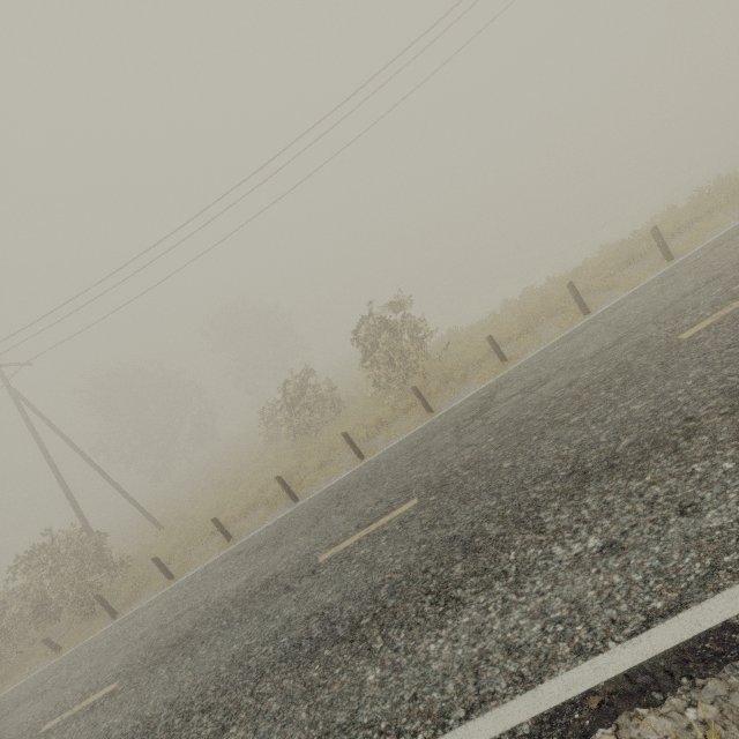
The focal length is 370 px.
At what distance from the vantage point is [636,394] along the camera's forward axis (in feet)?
18.1

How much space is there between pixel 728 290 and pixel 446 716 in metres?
7.84

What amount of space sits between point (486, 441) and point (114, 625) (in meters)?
12.7

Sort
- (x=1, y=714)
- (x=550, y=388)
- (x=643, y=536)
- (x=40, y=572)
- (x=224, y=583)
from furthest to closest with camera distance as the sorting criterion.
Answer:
(x=40, y=572) > (x=1, y=714) > (x=224, y=583) > (x=550, y=388) > (x=643, y=536)

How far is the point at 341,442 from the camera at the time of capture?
45.9 feet

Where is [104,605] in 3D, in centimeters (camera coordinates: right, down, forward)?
(-886, 790, 1236)

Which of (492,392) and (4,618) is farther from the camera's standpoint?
(4,618)

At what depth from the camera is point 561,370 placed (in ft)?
25.4

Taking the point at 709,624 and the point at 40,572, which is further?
the point at 40,572

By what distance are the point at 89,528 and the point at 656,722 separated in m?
21.5

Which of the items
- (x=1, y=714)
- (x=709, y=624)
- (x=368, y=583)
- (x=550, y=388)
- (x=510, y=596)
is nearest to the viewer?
(x=709, y=624)

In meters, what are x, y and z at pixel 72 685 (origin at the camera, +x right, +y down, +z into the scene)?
(-7.29, 7.74, 9.05)

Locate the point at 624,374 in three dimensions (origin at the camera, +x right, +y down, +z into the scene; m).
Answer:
(4.24, 0.09, 6.16)

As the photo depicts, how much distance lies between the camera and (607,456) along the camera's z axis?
15.8 feet

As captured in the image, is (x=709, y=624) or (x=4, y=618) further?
(x=4, y=618)

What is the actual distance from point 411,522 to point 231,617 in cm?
414

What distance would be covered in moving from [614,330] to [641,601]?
611 centimetres

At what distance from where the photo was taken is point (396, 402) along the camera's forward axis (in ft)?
46.1
